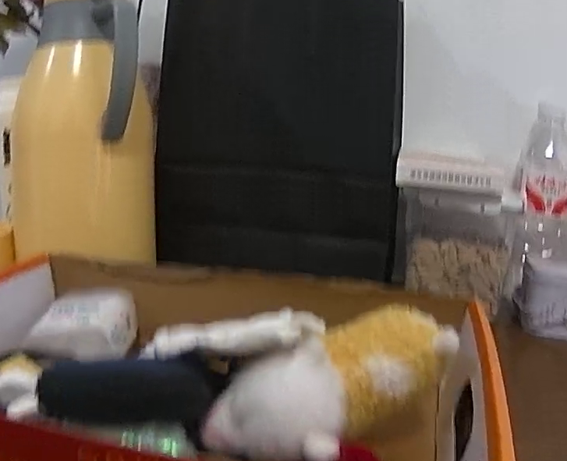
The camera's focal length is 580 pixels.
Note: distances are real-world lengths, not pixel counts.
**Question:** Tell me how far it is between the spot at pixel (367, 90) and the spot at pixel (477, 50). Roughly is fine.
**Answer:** about 7 inches

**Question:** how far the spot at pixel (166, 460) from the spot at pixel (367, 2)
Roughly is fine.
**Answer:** about 19 inches

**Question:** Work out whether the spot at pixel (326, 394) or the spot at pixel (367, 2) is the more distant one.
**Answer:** the spot at pixel (367, 2)

